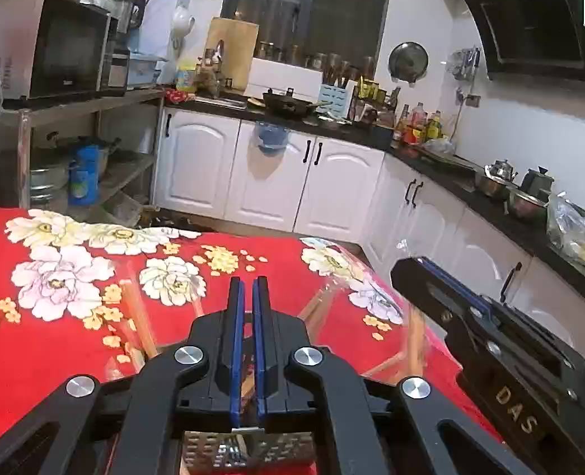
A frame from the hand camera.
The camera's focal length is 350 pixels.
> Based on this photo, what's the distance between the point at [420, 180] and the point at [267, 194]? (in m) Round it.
~0.84 meters
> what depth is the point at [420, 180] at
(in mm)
Maybe 1490 millimeters.
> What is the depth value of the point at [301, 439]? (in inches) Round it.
That's 11 inches.
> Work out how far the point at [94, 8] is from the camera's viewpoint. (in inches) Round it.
It's about 28 inches away.
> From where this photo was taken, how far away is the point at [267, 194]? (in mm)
The point at [267, 194] sits about 1906 millimeters away.
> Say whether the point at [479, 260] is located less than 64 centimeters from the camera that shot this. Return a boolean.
False
